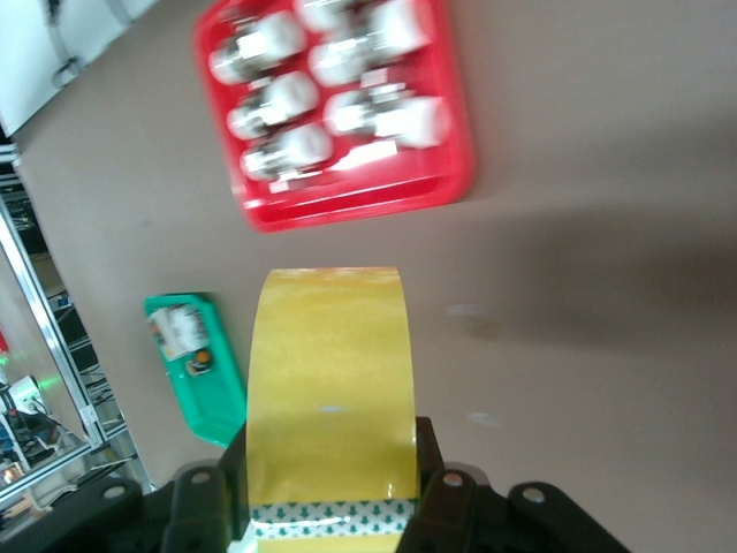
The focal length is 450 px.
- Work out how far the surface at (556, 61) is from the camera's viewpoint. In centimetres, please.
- 33 centimetres.
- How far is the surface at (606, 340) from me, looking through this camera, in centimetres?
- 38 centimetres.
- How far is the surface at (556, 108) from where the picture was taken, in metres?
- Estimated at 0.34 metres.
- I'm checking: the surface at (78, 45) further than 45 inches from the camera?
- nope
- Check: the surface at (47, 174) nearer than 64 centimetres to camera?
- nope
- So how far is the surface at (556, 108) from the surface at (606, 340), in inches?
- Roughly 8 inches in a straight line.
